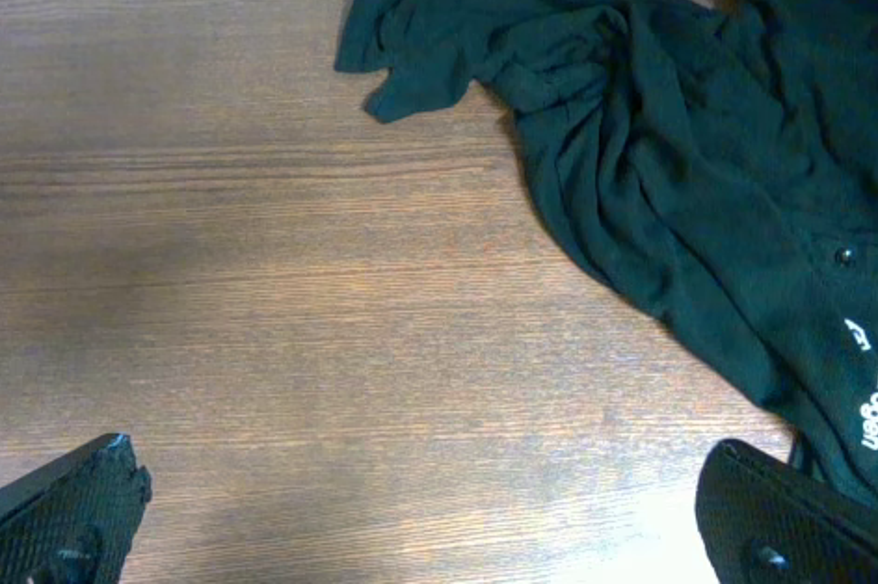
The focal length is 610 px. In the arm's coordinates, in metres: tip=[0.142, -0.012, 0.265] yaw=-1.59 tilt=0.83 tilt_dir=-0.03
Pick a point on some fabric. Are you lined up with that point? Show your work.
Fabric: pixel (769, 149)
Where the gripper would land, going straight down: (416, 493)
Gap right in the image ≈ 0.248 m
Gap up in the image ≈ 0.226 m
Image right, in the arm's axes = (cos(yaw), sin(yaw)) = (cos(-1.59), sin(-1.59)) = (-0.019, -1.000)
Image up, in the arm's axes = (-sin(yaw), cos(yaw)) = (1.000, -0.019)
Move = gap right · image right + gap up · image up = 0.248 · (-0.019, -1.000) + 0.226 · (1.000, -0.019) = (0.221, -0.252) m
New position = tip + move = (0.142, -0.012) + (0.221, -0.252) = (0.363, -0.264) m
Length of the move = √(0.221² + (-0.252)²) = 0.335 m
Lined up (within 0.02 m)? 0.335 ≥ 0.02, so no
